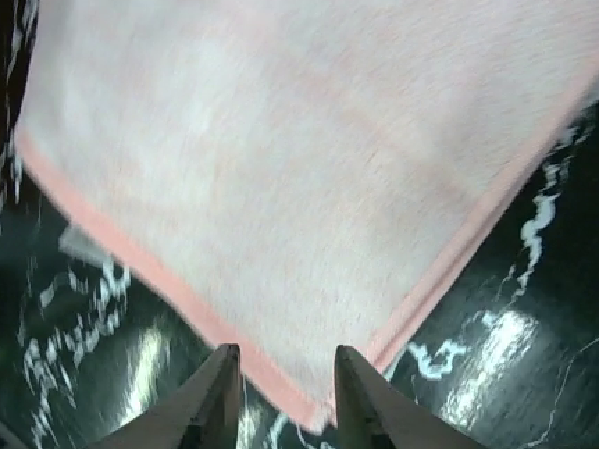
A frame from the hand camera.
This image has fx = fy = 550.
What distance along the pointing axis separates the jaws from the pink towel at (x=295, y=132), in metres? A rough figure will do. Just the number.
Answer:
0.11
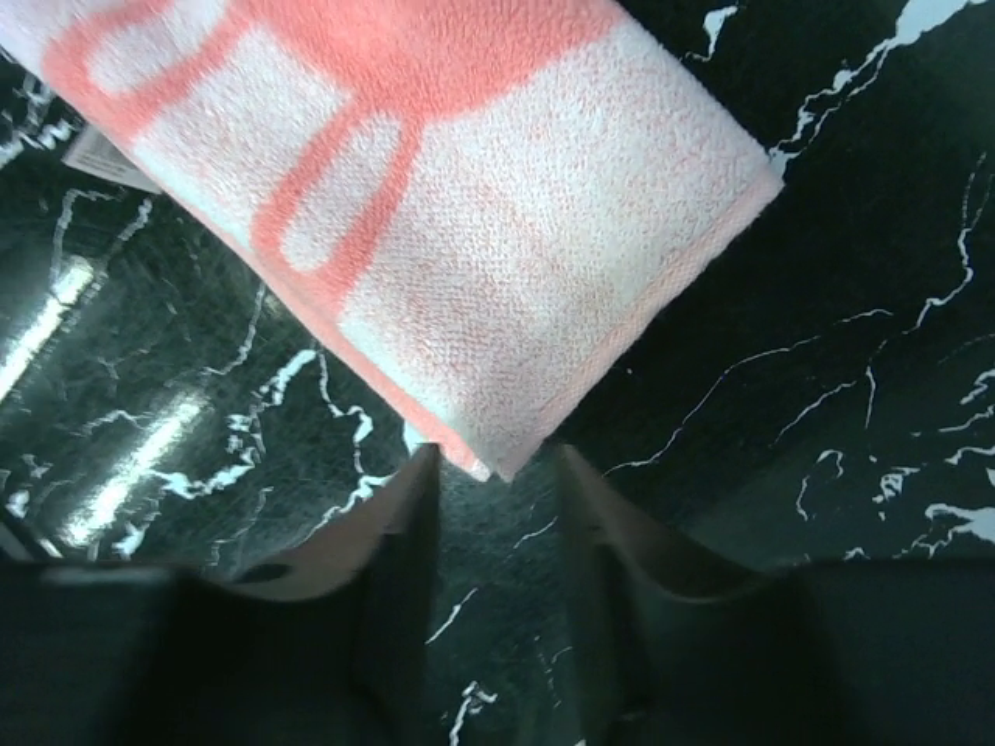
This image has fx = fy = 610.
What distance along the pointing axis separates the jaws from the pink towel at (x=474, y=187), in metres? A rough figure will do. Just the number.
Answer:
0.06
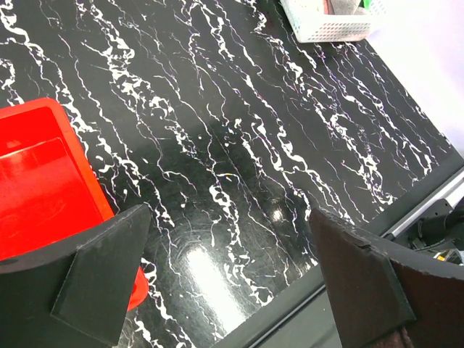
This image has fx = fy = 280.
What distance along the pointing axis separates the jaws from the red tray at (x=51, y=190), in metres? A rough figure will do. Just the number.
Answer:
0.16
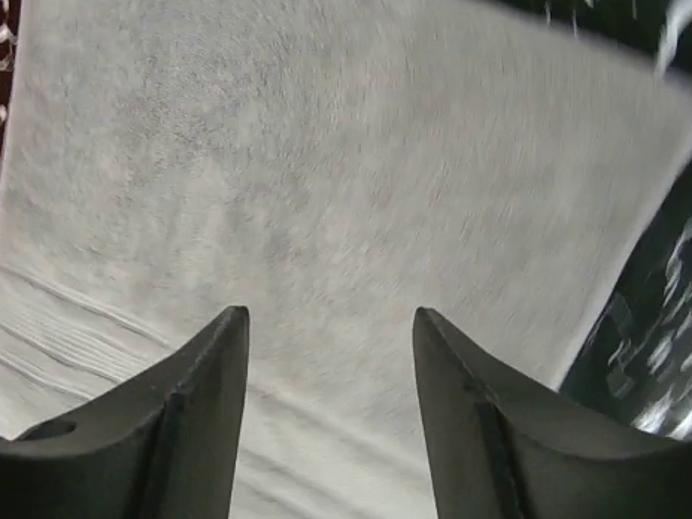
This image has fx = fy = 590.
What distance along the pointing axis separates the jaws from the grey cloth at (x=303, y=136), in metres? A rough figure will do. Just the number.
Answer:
0.16
